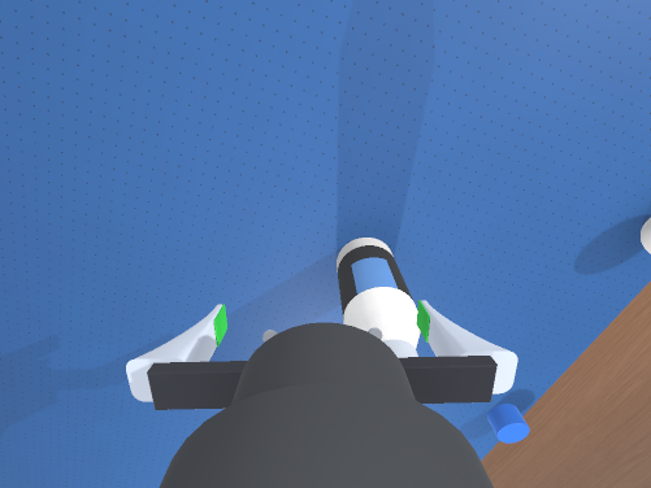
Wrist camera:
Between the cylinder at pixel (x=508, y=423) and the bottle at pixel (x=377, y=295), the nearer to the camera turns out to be the bottle.
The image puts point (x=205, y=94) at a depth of 23 centimetres.
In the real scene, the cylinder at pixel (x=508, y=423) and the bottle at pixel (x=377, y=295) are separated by 28 centimetres, point to point.
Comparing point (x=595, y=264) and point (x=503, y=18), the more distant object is point (x=595, y=264).
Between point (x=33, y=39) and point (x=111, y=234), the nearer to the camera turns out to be point (x=33, y=39).
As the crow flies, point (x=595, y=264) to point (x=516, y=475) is 185 centimetres.
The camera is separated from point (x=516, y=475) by 161 centimetres.
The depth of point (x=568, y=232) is 29 centimetres.
